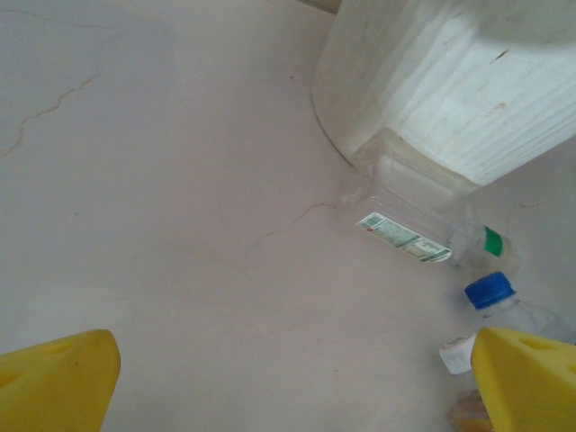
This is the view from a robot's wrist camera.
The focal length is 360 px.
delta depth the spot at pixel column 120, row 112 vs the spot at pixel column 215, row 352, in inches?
2.3
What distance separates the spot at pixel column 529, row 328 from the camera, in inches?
10.0
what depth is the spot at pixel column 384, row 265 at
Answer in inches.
11.5
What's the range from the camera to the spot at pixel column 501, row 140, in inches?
10.0
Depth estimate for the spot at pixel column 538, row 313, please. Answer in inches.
10.4
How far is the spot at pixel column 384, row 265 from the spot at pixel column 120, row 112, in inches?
9.7
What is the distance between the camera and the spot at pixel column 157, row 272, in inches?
9.1
